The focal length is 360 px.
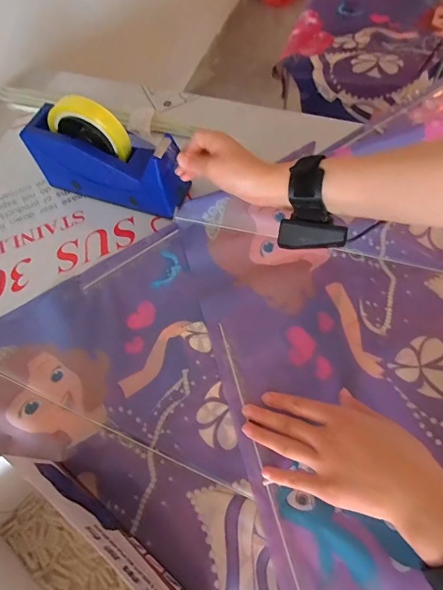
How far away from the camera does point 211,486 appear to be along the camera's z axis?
0.352 m

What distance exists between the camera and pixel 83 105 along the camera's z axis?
1.379ft

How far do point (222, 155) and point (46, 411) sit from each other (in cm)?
33.3

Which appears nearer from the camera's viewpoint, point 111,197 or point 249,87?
point 111,197

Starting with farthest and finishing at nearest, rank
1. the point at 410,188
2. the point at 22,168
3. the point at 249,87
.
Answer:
the point at 249,87
the point at 22,168
the point at 410,188

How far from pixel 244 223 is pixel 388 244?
0.585 feet

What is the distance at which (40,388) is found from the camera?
398 mm

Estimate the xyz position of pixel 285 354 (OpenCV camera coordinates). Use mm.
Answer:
(71, 66, 405)

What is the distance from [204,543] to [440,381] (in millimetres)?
279

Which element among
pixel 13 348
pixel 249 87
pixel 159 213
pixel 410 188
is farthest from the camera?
pixel 249 87

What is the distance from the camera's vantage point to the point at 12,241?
1.643 ft

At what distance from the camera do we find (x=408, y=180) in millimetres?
308

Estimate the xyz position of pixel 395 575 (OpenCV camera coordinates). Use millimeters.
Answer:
(147, 237, 312)

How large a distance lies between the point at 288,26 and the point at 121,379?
1.728m

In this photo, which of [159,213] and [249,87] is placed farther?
[249,87]

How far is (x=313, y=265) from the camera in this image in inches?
17.72

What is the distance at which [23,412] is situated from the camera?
0.386 meters

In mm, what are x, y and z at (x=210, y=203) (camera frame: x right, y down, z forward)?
(-14, -120, 480)

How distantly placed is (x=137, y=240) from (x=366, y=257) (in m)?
0.296

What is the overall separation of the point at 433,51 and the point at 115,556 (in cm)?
85.5

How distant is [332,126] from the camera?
0.551 metres

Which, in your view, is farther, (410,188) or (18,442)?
(18,442)

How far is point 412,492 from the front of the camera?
26.7 centimetres
